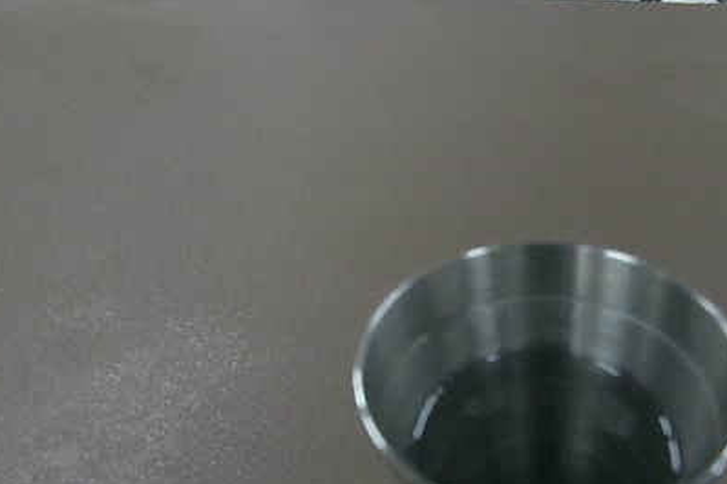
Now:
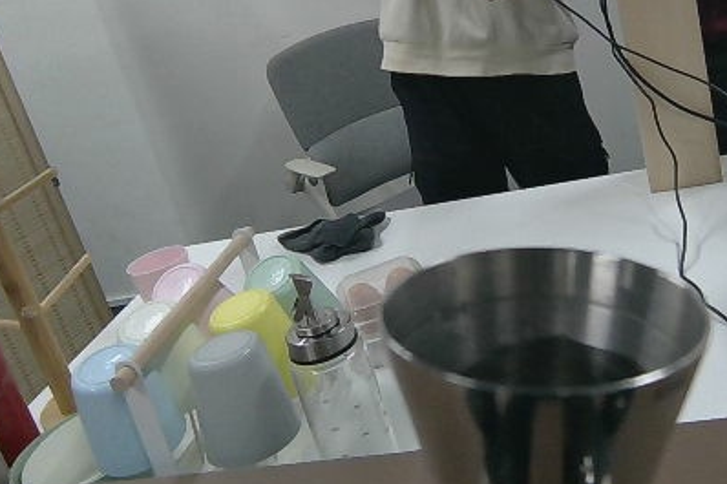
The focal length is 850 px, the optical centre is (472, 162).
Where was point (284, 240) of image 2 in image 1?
out of view
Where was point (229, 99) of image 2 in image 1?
out of view
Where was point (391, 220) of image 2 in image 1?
out of view
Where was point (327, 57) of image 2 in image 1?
out of view
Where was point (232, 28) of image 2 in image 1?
out of view
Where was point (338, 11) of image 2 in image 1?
out of view
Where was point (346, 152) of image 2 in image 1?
out of view
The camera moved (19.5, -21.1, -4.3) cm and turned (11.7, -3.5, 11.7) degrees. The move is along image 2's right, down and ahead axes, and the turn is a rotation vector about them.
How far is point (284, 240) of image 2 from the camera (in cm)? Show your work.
Match in image 1: out of view, so can't triangulate
Estimated depth ≈ 122.2 cm
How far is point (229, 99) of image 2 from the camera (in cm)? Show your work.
Match in image 1: out of view, so can't triangulate
Estimated depth ≈ 250.5 cm
